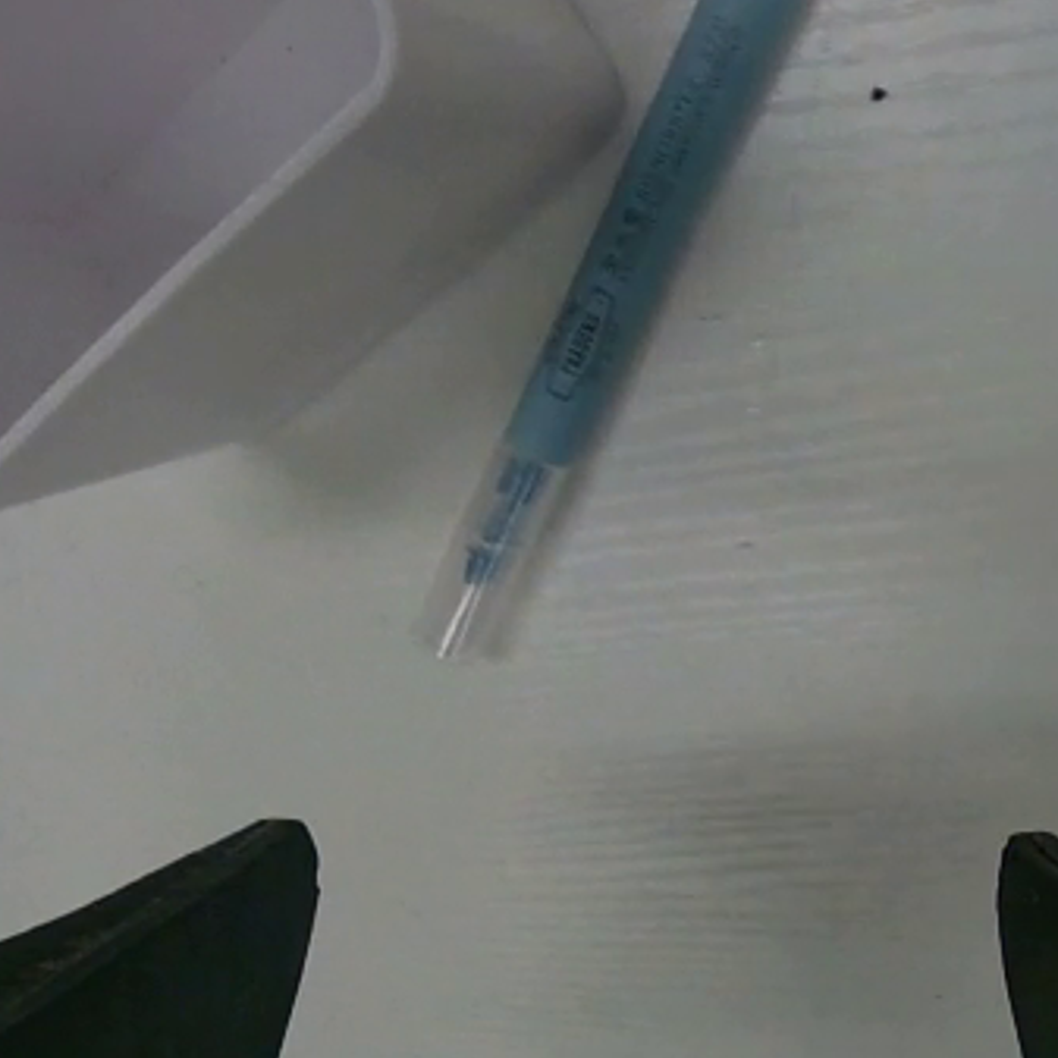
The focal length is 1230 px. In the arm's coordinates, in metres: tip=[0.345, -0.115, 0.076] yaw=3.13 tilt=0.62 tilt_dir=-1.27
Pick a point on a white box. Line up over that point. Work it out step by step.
White box: pixel (61, 208)
Going straight down, the gripper lands at: (734, 718)
Gap right in the image ≈ -0.110 m
Gap up in the image ≈ 0.080 m
Image right, in the arm's axes = (cos(yaw), sin(yaw)) = (cos(3.13), sin(3.13)) = (-1.000, 0.012)
Image up, in the arm's axes = (-sin(yaw), cos(yaw)) = (-0.012, -1.000)
Move = gap right × image right + gap up × image up = -0.110 × (-1.000, 0.012) + 0.080 × (-0.012, -1.000) = (0.109, -0.081) m
New position = tip + move = (0.345, -0.115) + (0.109, -0.081) = (0.454, -0.196) m
Length of the move = √(0.109² + (-0.081)²) = 0.136 m
Already lined up (within 0.02 m)? 0.136 ≥ 0.02, so no
